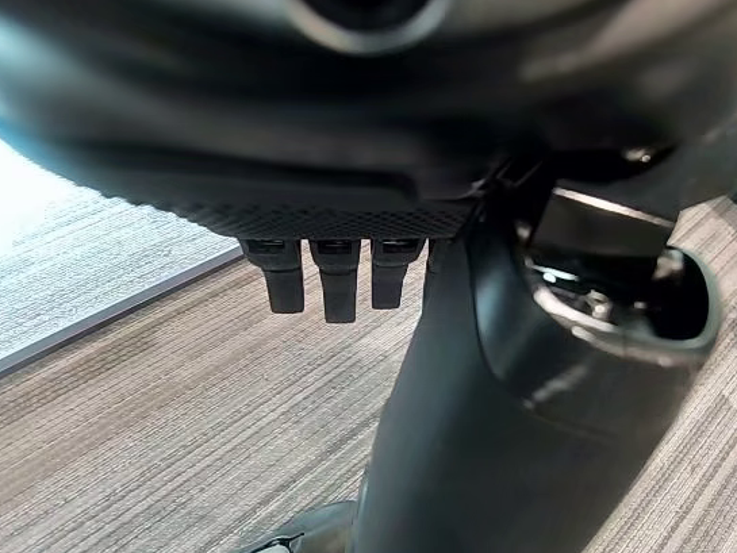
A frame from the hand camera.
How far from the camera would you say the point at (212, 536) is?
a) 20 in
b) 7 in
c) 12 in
a
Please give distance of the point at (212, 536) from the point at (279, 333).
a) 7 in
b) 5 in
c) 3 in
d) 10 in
d
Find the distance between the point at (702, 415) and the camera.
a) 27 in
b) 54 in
a
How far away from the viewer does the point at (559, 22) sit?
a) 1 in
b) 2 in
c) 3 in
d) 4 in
b
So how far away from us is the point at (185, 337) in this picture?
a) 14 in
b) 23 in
b
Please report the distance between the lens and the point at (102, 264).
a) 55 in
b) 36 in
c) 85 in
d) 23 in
d
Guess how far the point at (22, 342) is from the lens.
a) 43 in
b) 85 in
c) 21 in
c
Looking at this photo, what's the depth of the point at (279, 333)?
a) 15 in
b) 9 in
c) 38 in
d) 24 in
d
